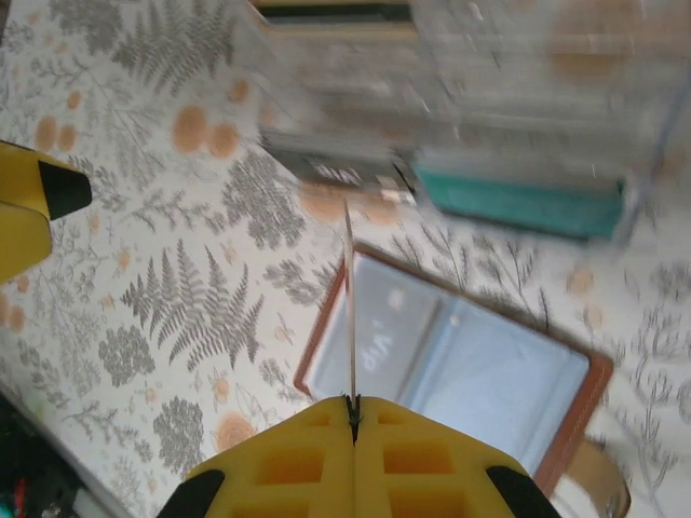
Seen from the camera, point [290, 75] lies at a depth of 30.4 centimeters.
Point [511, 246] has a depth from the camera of 23.0 centimeters.
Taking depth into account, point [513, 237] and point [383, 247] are 7.6 centimeters apart.
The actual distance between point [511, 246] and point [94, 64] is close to 43.1 centimeters.
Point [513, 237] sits 23.0 centimeters from the camera.
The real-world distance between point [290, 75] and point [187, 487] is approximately 29.6 centimeters.
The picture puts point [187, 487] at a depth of 6.1 centimeters.
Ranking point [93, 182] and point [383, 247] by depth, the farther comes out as point [93, 182].
